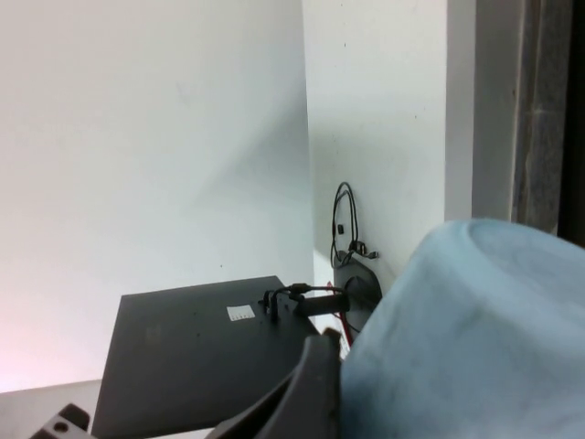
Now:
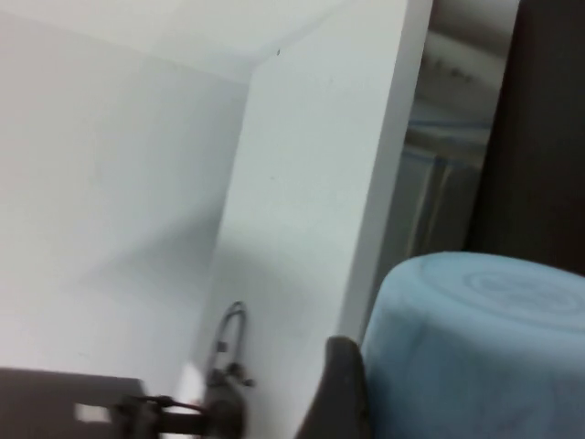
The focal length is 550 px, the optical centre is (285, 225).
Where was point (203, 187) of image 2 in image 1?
[282, 79]
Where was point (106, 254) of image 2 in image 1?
[212, 171]
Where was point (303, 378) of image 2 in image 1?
[422, 238]
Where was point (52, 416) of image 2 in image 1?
[206, 322]
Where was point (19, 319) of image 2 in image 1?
[157, 247]
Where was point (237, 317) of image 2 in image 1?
[345, 198]
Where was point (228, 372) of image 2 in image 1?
[351, 250]
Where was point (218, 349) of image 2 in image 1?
[335, 233]
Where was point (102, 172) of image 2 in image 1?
[184, 93]
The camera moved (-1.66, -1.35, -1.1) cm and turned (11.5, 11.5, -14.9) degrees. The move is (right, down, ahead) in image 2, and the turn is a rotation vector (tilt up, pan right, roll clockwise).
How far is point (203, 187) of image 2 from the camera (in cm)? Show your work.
In image 1: (282, 79)
Lens distortion: small
Without the rotation = (282, 79) rotated by (-11.5, -11.5, 14.9) degrees = (196, 180)
Disparity in x = 196 - 203 = -7 px, too small to triangulate
Estimated depth: about 134.6 cm
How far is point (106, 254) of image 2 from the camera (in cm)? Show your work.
In image 1: (212, 171)
Lens distortion: small
Without the rotation = (212, 171) rotated by (-11.5, -11.5, 14.9) degrees = (99, 248)
Disparity in x = 99 - 106 = -7 px, too small to triangulate
Estimated depth: about 129.3 cm
